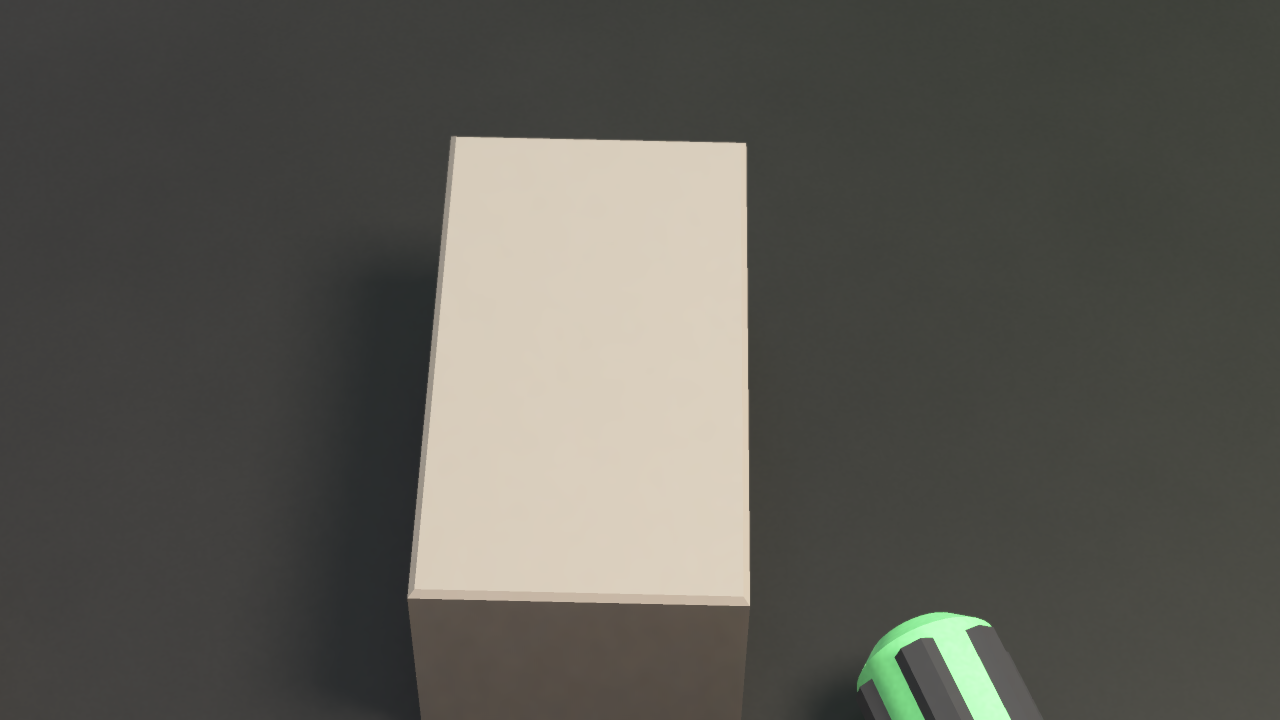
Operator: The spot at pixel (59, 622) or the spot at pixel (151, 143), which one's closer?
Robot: spot at pixel (59, 622)
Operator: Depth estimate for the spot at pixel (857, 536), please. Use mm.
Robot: 333
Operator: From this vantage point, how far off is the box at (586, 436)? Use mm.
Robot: 305
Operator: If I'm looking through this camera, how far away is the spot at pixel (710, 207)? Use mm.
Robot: 329
